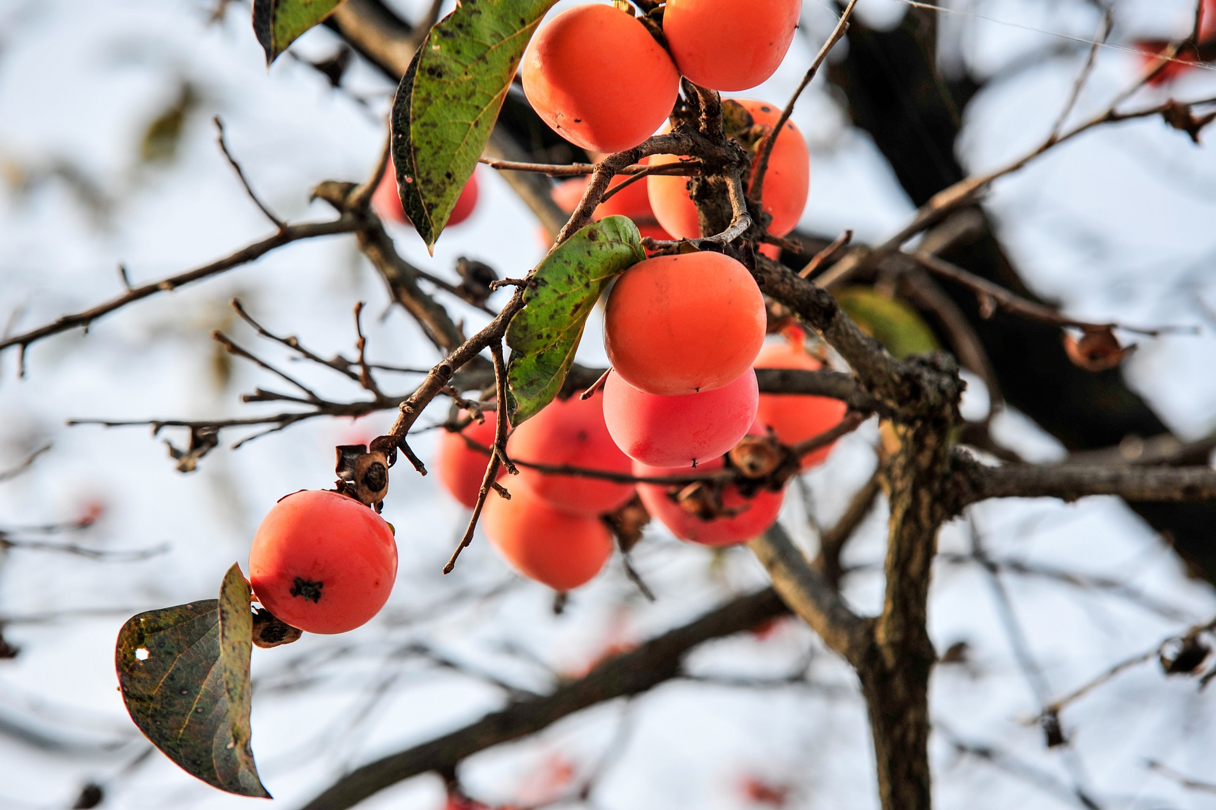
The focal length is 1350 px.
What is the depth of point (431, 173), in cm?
49.6
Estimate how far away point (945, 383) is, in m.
0.70
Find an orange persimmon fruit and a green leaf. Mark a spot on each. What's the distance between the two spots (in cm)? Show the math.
Orange persimmon fruit: pixel (322, 562), depth ~ 53.4 cm
Green leaf: pixel (195, 685), depth ~ 52.4 cm
Difference across the image ~ 6.7 cm
Depth difference = 53.4 - 52.4 = 1.0 cm
Straight-line distance = sqrt(difference across the image**2 + depth difference**2) = sqrt(6.7**2 + 1.0**2) = 6.8 cm
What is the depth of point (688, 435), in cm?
57.2
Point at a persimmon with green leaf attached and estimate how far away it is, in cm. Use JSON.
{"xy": [684, 322], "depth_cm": 49.5}
